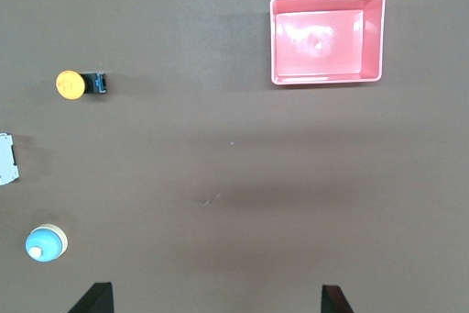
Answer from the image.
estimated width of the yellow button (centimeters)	4
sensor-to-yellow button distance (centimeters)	48
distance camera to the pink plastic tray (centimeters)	52
